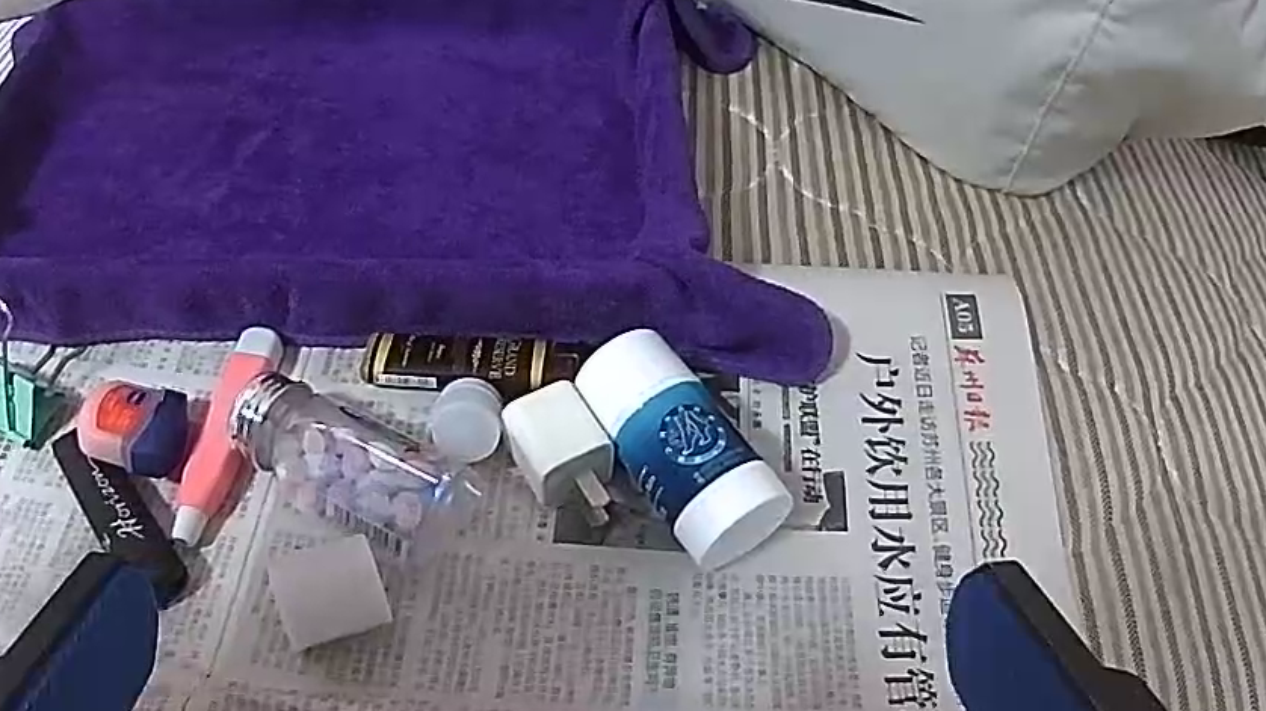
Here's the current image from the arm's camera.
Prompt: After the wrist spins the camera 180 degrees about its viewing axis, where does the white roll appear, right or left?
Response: Right.

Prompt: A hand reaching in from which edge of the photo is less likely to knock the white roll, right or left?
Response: Right.

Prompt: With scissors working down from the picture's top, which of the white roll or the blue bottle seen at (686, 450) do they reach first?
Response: The blue bottle.

